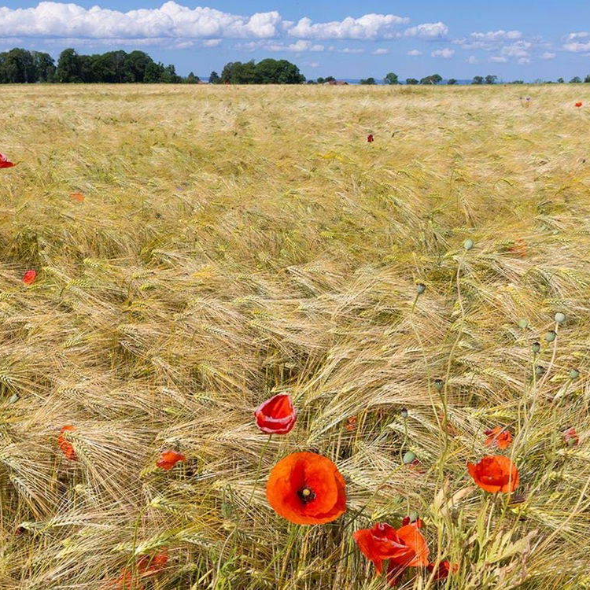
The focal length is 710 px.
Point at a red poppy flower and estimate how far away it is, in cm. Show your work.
Position in the image: (307, 489)
Edges: (269, 476), (345, 504)
Size in pixels = √((345 − 269)² + (504 − 476)²) = 81 px
Actual size ≈ 7.5 cm
Distance from the camera = focal length × actual size / size in pixels = 710 × 7.5 / 81 = 65.7 cm
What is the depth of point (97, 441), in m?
0.684
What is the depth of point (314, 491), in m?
0.659
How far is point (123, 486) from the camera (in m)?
0.682
